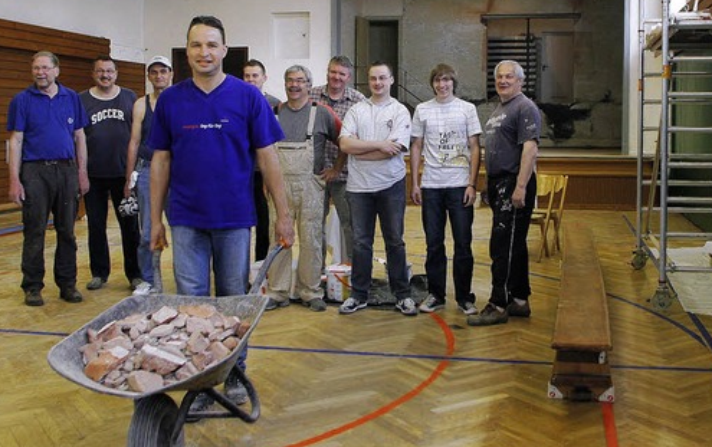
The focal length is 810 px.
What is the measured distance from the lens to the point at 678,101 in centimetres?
605

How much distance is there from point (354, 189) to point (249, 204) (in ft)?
5.53

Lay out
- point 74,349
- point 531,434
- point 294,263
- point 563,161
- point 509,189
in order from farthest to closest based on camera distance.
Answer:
1. point 563,161
2. point 294,263
3. point 509,189
4. point 531,434
5. point 74,349

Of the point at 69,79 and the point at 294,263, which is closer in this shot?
the point at 294,263

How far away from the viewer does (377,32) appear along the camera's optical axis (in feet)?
54.1

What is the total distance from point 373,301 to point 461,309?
1.92 ft

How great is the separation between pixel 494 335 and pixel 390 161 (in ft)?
3.99

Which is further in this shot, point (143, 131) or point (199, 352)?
point (143, 131)

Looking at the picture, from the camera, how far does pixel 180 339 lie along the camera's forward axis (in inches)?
102

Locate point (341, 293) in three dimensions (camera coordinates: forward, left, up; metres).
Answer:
(5.41, 0.09, -0.47)

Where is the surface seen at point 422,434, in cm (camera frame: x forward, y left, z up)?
(319, -26, -83)

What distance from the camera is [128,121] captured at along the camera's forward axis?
5822mm

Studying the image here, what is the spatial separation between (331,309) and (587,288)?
5.52ft

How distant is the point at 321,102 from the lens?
552cm

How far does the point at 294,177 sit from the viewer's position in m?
5.11

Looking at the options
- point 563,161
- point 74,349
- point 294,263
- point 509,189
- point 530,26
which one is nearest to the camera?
point 74,349

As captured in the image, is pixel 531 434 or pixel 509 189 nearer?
pixel 531 434

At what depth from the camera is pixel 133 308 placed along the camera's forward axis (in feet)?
9.30

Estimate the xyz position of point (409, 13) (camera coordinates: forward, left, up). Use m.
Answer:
(16.18, -1.08, 4.25)

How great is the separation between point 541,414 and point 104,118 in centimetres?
383

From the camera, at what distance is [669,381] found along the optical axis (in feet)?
12.4

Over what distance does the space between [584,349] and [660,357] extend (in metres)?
0.95

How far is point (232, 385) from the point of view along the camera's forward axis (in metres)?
3.60
